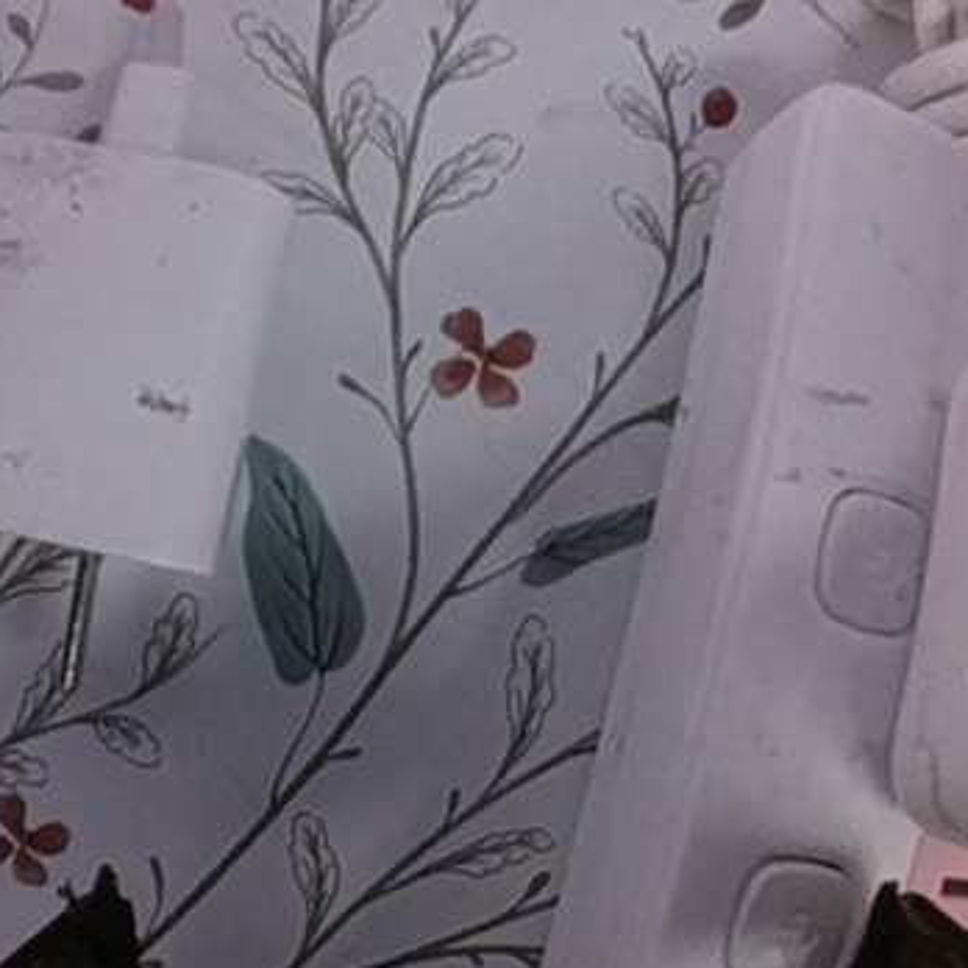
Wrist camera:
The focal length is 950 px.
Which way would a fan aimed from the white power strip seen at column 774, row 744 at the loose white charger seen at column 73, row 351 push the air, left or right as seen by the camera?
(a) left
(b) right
(a) left
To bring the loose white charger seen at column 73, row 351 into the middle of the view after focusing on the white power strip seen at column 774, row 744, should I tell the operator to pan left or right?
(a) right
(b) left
(b) left
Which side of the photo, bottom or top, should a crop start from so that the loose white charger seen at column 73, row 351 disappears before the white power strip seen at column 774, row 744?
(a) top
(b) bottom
(a) top
